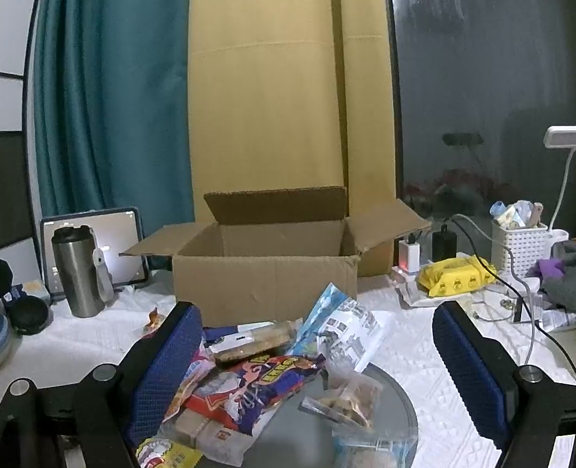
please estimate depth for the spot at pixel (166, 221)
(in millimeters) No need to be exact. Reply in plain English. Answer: 748 millimeters, roughly.
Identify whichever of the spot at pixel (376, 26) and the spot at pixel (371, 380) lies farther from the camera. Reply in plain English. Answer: the spot at pixel (376, 26)
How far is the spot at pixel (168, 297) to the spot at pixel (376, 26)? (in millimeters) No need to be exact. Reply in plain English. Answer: Best guess: 638 millimeters.
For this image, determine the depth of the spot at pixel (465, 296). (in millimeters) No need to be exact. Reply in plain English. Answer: Maybe 498 millimeters.
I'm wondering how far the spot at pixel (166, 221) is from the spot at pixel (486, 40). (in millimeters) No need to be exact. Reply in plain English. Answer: Roughly 902 millimeters in a straight line.
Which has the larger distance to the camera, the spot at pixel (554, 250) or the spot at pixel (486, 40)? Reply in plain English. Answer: The more distant is the spot at pixel (486, 40).
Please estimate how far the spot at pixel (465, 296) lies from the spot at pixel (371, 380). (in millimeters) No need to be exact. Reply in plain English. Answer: I get 279 millimeters.
